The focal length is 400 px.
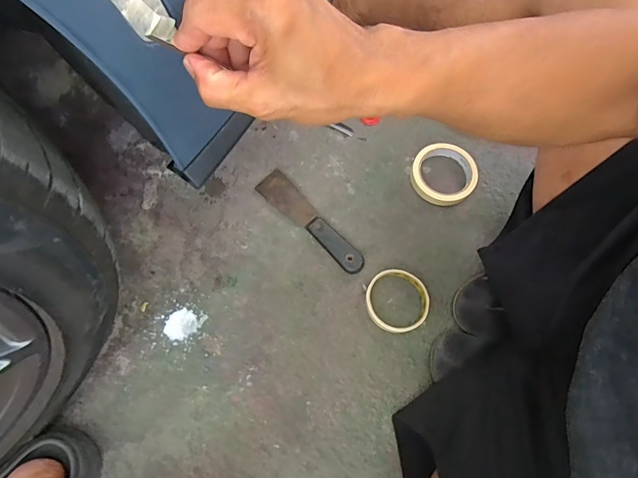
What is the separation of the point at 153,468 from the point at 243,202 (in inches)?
14.29

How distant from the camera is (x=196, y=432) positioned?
19.31 inches

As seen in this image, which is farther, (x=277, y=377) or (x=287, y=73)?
(x=277, y=377)

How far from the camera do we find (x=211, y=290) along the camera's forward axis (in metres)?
0.55

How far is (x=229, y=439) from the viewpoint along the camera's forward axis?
0.49 meters

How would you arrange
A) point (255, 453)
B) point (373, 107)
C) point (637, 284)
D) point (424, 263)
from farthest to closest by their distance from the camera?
1. point (424, 263)
2. point (255, 453)
3. point (637, 284)
4. point (373, 107)

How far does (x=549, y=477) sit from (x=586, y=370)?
0.336ft

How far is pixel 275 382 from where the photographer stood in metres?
0.51

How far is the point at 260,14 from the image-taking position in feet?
0.66

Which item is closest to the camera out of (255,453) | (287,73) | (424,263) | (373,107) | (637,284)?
(287,73)

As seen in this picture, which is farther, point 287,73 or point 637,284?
point 637,284

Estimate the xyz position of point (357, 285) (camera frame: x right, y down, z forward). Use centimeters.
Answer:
(5.4, 6.6, 55.6)

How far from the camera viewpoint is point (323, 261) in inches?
22.27

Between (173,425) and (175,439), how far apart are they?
16 mm

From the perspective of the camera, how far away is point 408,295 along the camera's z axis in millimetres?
551

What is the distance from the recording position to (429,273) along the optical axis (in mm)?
563

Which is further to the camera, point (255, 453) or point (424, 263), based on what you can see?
point (424, 263)

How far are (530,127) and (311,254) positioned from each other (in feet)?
1.13

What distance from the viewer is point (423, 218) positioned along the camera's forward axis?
58.9 centimetres

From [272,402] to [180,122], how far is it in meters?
0.36

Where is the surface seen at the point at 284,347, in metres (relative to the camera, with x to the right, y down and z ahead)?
(-0.046, 0.145, 0.527)

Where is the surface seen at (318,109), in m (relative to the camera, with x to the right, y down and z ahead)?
(0.000, -0.081, 0.247)

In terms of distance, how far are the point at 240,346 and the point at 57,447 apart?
228 millimetres
